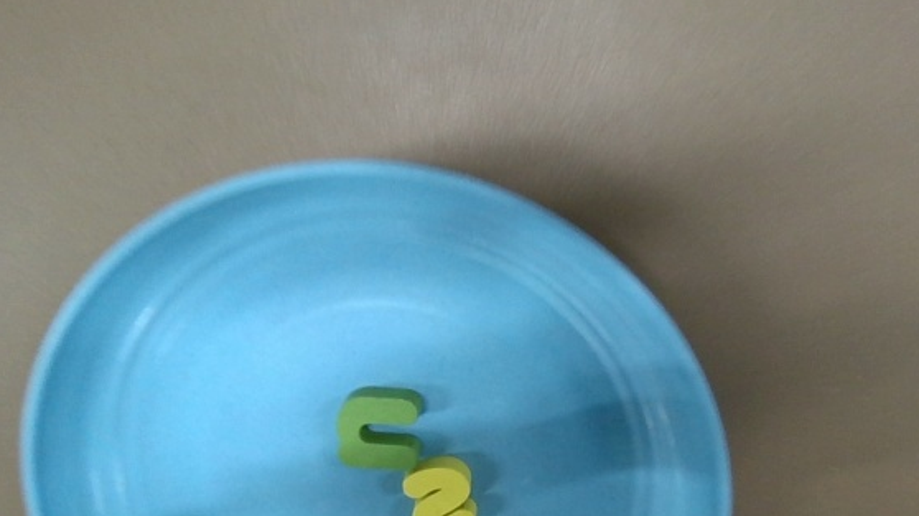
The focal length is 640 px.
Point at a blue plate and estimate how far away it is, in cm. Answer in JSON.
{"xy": [201, 360], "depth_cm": 19.2}
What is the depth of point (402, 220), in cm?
17.4
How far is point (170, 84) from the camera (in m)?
0.18
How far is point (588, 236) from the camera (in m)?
0.18
